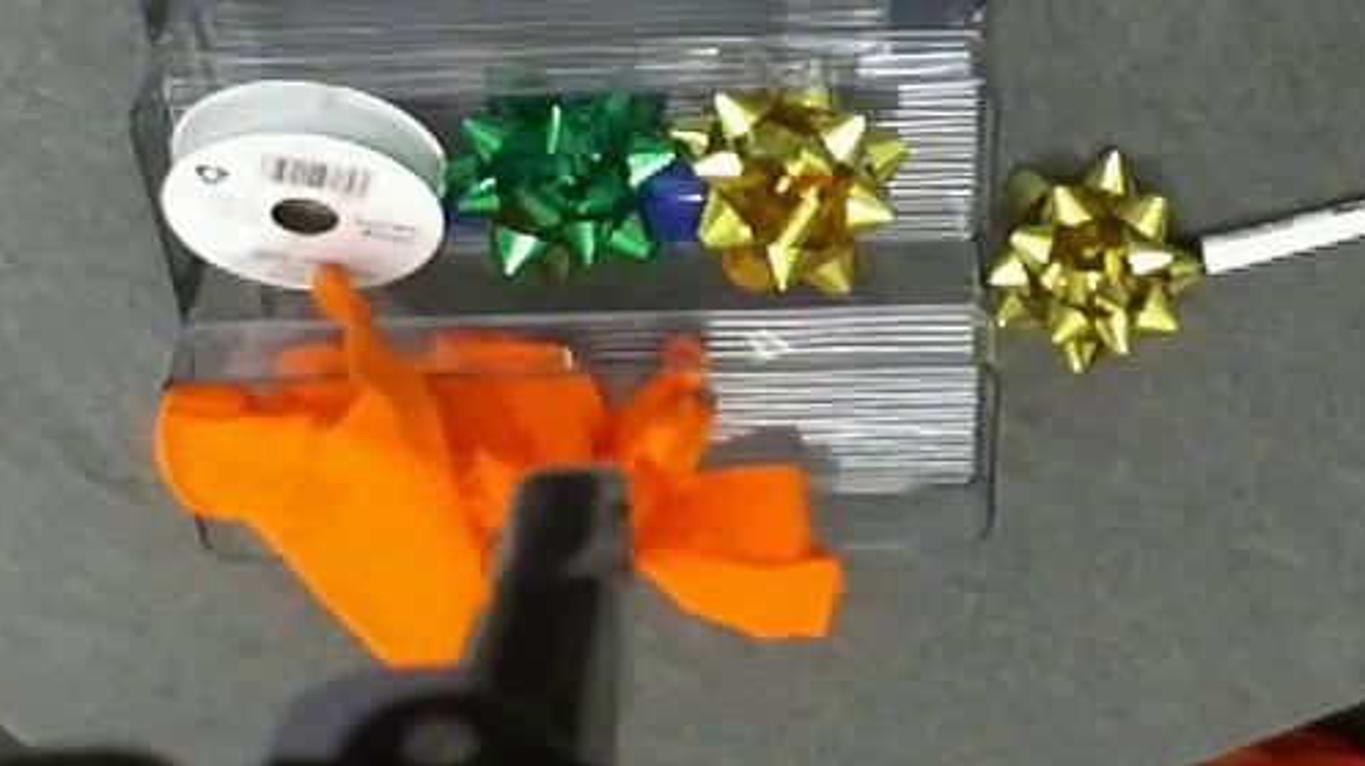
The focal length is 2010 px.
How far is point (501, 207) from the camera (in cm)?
58.8
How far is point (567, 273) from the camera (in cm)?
62.0
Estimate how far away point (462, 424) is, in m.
0.587
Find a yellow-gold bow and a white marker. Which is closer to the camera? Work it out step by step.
Yellow-gold bow: at (789, 185), depth: about 58.9 cm
White marker: at (1330, 223), depth: about 68.3 cm
Compare the depths: 58.9 < 68.3
Closer to the camera: yellow-gold bow
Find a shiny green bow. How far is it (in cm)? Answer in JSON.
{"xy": [558, 179], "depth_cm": 58.5}
